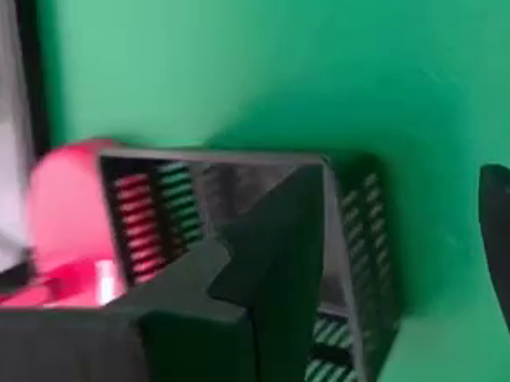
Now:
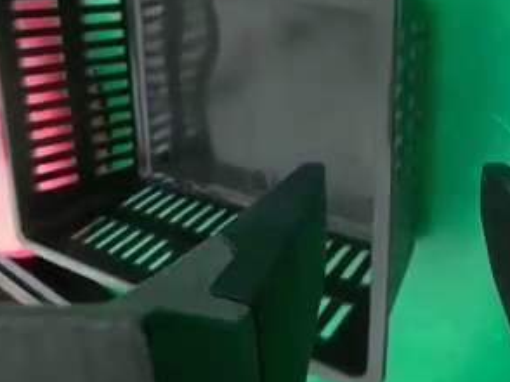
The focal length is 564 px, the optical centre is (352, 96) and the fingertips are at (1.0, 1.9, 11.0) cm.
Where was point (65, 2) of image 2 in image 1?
[150, 174]
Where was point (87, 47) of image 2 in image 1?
[168, 200]
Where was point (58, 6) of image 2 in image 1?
[147, 178]
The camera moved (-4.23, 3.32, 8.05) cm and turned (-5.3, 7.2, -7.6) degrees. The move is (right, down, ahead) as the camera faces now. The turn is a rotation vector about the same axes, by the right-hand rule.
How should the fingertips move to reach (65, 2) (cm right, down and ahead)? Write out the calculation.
In image 1: (150, 174)
Lens distortion: small
Corrected for the turn = (150, 174) rotated by (5.3, -7.2, 7.6) degrees = (62, 91)
Parallax in y = 91 - 2 = 89 px
Pixels from centre = 91 - 96 = -5 px
Depth = (focal length * move down - pixels from centre * move ahead) / parallax = (564 * 3.32 - (-5) * 8.05) / 89 = (1872.48 - (-40.25)) / 89 = 1912.73 / 89 = 21.5 cm
Right of the camera ≈ -11.1 cm
Down from the camera ≈ -3.6 cm
From the fingertips = (right, down, depth) - fingertips = (-11.1, -3.6, 21.5) - (1.0, 1.9, 11.0) = (-12.1, -5.5, 10.5) cm
Is that point where the fingertips would close? no
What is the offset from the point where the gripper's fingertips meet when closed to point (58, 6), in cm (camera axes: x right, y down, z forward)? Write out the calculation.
In image 1: (147, 178)
Lens distortion: small
Corrected for the turn = (147, 178) rotated by (5.3, -7.2, 7.6) degrees = (58, 95)
Parallax in y = 95 - 6 = 89 px
Pixels from centre = 95 - 96 = -1 px
Depth = (focal length * move down - pixels from centre * move ahead) / parallax = (564 * 3.32 - (-1) * 8.05) / 89 = (1872.48 - (-8.05)) / 89 = 1880.53 / 89 = 21.1 cm
Right of the camera = (x - centre x) * depth / focal length = (58 - 352) * 21.1 / 564 = -11.0 cm
Down from the camera = (y - centre y) * depth / focal length = (6 - 96) * 21.1 / 564 = -3.4 cm
From the fingertips = (right, down, depth) - fingertips = (-11.0, -3.4, 21.1) - (1.0, 1.9, 11.0) = (-12.0, -5.3, 10.1) cm
Is that point where the fingertips would close? no
